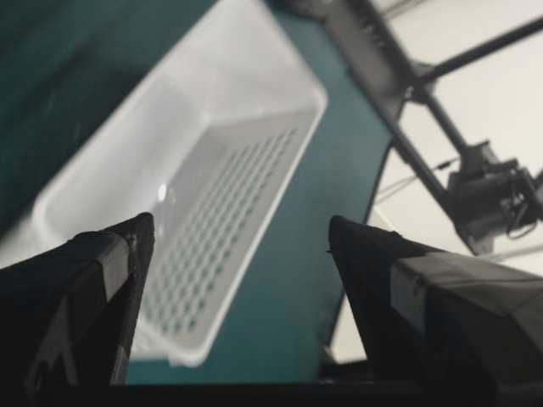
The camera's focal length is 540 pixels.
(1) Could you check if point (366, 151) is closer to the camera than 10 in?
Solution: no
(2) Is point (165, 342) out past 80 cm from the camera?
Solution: no
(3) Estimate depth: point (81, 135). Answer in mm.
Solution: 462 mm
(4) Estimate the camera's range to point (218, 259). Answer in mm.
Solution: 432 mm
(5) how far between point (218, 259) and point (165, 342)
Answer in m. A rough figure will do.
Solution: 0.09 m
